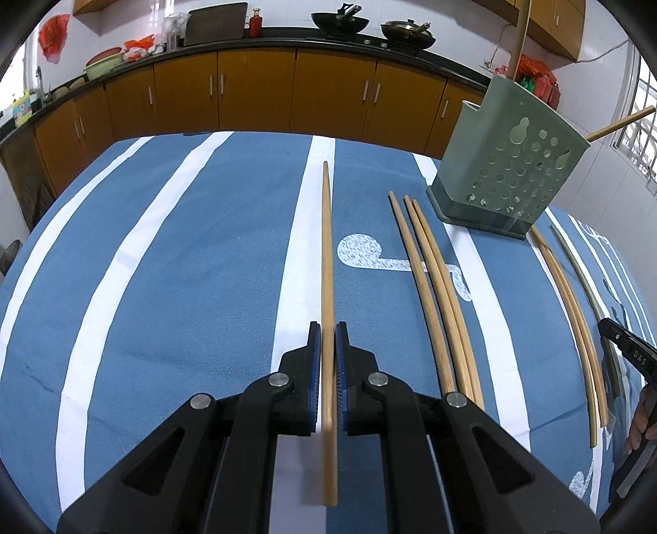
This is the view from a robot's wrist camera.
Question: What distance is the spot at pixel [337, 449] from the camera at in cm? Just the number.
Answer: 9.5

Question: What distance is the spot at pixel [359, 298] from the camera at in cm? Just the number.
Answer: 15.1

Question: What distance is the spot at pixel [448, 235] from the camera at in cm? Just the number.
Answer: 20.5

Question: What distance is the spot at pixel [431, 154] from the camera at in cm? Just the number.
Answer: 129.8

Question: What distance is the spot at pixel [184, 436] from the camera at in cm? Just the number.
Answer: 4.7

Question: What distance is the spot at pixel [502, 219] from the camera at in cm? Just the number.
Answer: 21.0

